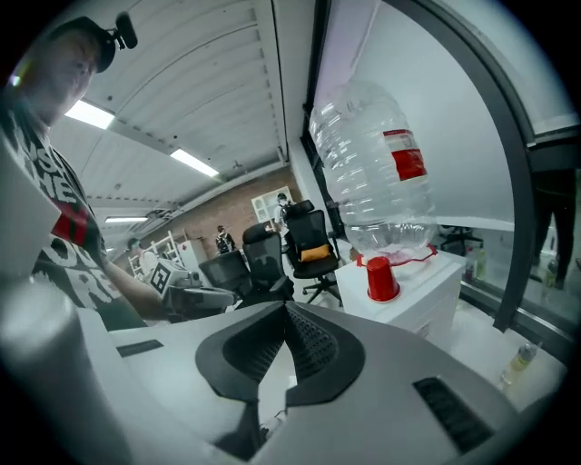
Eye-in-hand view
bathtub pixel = not in the image
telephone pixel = not in view
